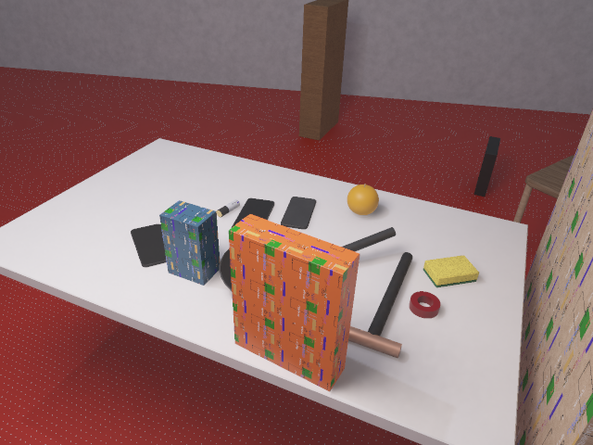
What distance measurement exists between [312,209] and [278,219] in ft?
0.327

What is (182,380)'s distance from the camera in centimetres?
158.7

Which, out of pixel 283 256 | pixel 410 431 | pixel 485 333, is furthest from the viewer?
pixel 485 333

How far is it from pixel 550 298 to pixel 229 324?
653 millimetres

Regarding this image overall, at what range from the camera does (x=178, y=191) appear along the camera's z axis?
132.4 centimetres

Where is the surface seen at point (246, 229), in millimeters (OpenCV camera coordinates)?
(-77, 11, 728)

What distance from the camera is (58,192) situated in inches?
101.97

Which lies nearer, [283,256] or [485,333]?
[283,256]

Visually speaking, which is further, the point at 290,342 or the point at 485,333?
the point at 485,333

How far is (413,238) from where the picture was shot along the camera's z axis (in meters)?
1.168

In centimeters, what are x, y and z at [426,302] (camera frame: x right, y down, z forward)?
(27.0, 16.6, 97.2)

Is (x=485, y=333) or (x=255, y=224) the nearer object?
(x=255, y=224)

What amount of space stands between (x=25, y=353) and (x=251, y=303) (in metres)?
1.288

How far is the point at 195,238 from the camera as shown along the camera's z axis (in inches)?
36.69

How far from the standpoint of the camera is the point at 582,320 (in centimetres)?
71.2

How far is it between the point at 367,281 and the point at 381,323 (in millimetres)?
150

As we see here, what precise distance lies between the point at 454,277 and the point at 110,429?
112.2 cm

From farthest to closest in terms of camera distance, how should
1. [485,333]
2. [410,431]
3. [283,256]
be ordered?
[485,333]
[410,431]
[283,256]

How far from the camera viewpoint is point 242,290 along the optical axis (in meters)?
0.779

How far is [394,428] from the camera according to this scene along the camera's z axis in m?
0.752

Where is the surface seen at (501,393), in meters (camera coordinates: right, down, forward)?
(0.348, 0.289, 0.795)

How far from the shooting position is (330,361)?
2.449ft

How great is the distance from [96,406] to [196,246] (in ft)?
2.907
